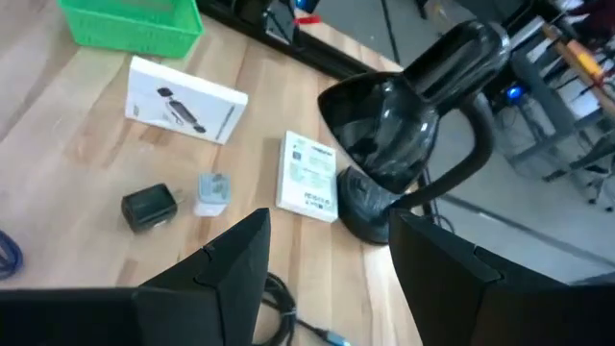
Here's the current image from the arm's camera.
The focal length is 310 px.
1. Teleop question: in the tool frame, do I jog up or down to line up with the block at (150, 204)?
down
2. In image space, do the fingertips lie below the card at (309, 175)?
yep
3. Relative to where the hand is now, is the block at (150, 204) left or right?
left
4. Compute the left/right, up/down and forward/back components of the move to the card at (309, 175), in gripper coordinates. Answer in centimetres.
0.5 left, 9.7 down, 29.4 forward
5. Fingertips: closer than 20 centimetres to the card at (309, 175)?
nope
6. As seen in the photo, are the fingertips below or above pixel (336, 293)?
above
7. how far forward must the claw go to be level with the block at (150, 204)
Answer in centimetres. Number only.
16.0
